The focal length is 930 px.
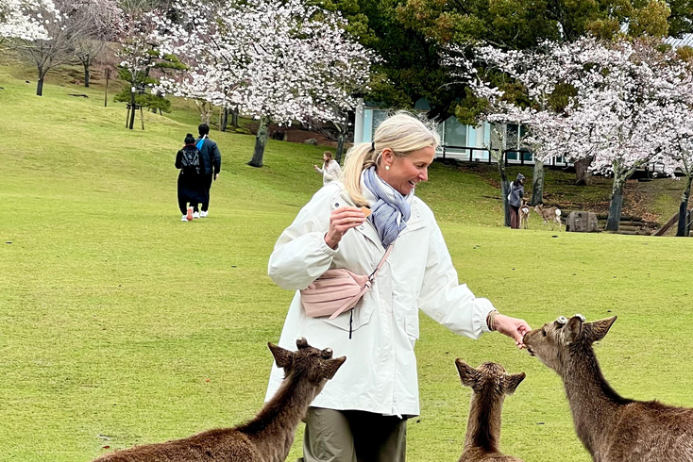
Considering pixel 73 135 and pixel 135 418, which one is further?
pixel 73 135

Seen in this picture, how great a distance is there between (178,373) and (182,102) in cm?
5884

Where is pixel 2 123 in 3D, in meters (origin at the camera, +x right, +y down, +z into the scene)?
(-15.72, -4.90, 42.50)

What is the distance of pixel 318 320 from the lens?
480 centimetres

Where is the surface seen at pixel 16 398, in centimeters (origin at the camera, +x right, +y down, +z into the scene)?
(-315, 160, 889)

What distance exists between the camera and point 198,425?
820 cm

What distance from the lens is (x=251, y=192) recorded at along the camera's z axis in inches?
1393

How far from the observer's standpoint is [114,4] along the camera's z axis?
206 feet

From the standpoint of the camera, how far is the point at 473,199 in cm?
4209

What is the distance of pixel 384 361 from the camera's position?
4762mm

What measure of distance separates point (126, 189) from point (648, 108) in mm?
20574

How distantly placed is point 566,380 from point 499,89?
37.1 metres

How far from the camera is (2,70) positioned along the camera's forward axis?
63.5 meters

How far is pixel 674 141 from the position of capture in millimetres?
37057

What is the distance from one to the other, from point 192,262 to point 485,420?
1192 centimetres

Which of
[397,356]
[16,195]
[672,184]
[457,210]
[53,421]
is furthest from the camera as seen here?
[672,184]

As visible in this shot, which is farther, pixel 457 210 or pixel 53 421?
pixel 457 210

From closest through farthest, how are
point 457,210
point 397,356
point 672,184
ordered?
point 397,356 < point 457,210 < point 672,184

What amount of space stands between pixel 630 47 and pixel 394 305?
35346 mm

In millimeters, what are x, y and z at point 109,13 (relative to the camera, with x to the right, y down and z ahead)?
(-16001, -14665, 62732)

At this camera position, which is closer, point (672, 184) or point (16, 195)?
point (16, 195)

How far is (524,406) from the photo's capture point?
9263mm

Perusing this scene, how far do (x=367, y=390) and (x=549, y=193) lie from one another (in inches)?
1663
